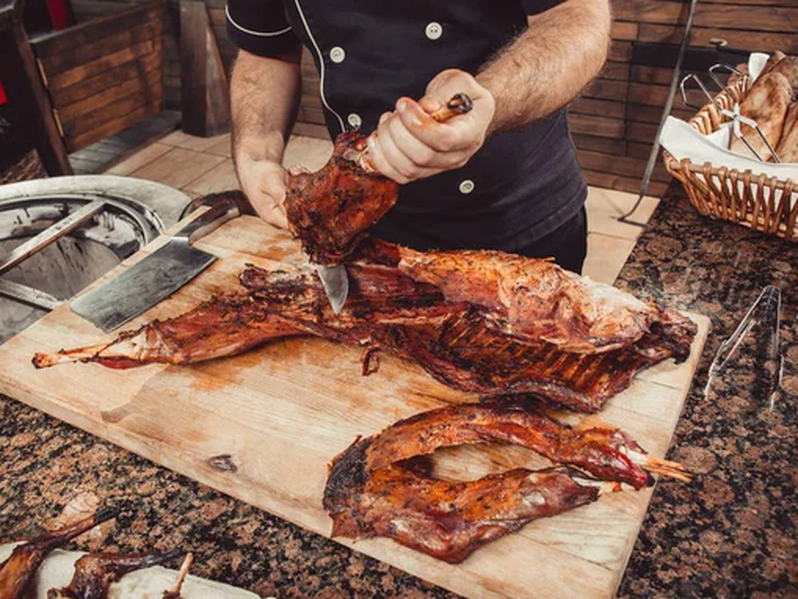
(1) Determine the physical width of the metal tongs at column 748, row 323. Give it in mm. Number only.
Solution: 70
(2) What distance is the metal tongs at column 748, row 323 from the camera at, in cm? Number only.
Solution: 103.8
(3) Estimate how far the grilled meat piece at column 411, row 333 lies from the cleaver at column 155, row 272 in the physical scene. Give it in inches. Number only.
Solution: 16.4
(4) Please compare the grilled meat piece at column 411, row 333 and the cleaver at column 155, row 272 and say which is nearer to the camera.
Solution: grilled meat piece
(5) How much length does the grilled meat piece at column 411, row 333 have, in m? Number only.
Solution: 0.796
